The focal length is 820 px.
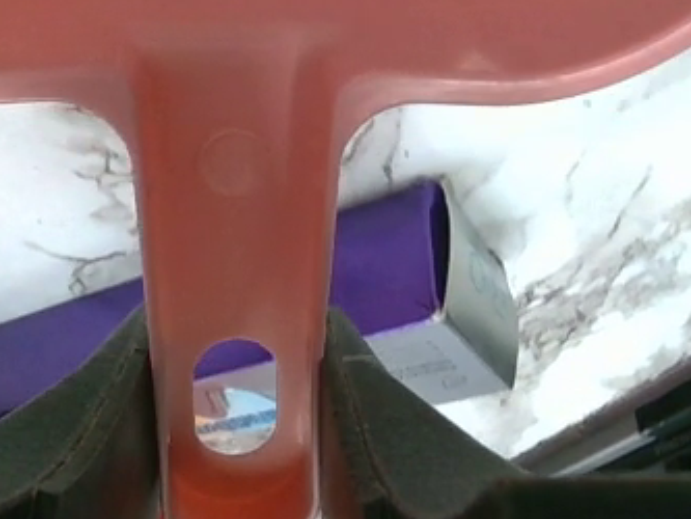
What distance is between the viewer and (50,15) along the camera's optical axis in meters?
0.100

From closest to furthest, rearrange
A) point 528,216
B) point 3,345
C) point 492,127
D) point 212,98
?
point 212,98, point 492,127, point 528,216, point 3,345

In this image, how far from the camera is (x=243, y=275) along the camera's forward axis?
10.9 cm

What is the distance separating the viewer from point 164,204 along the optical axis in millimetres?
101

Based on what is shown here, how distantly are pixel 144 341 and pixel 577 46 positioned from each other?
0.235ft

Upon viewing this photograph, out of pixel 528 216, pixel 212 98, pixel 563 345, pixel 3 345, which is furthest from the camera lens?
pixel 563 345

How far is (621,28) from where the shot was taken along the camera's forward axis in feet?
0.331

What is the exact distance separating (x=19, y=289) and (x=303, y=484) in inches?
6.16

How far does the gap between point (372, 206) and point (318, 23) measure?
0.110m

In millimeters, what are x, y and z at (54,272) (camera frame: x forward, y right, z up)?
(240, -88, -4)

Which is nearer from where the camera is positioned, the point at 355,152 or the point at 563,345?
the point at 355,152

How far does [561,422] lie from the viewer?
13.83 inches

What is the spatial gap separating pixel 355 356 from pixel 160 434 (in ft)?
0.098

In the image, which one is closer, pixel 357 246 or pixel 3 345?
pixel 357 246

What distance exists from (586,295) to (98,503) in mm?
206

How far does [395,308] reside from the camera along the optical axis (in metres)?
0.190

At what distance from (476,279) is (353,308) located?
33 millimetres

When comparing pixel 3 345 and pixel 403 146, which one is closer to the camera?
pixel 403 146

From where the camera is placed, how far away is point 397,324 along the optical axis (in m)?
0.188

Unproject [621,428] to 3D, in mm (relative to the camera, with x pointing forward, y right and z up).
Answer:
(377, 123, -75)

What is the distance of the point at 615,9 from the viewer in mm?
104

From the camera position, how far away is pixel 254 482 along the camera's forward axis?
0.125m

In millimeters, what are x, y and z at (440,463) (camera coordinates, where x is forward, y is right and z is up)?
(78, 9, -19)
